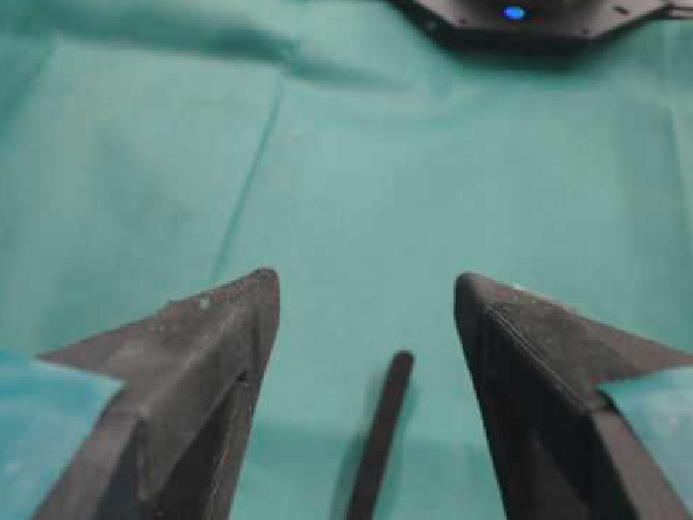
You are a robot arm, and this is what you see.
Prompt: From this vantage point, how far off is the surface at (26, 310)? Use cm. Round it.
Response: 41

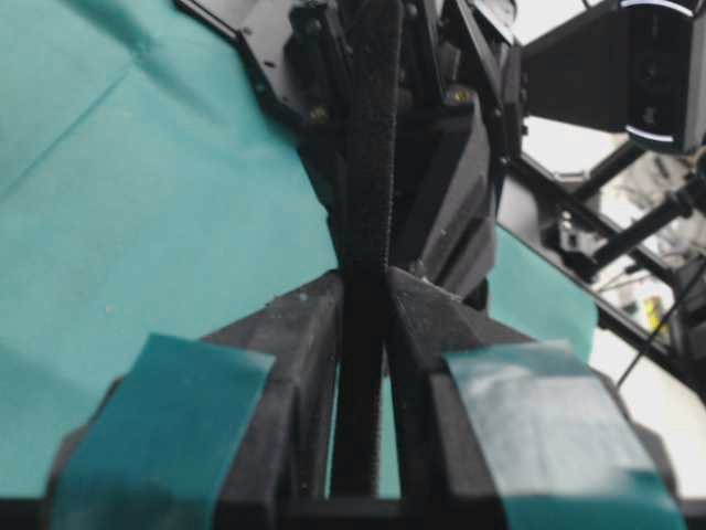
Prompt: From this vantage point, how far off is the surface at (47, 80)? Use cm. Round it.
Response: 45

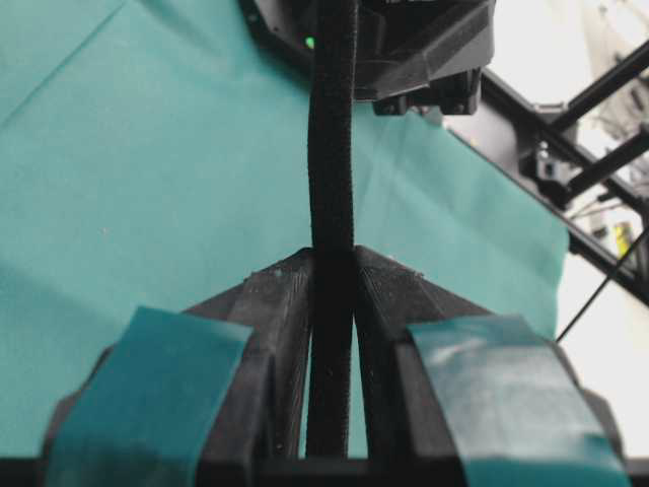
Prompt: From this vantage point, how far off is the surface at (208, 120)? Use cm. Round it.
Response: 47

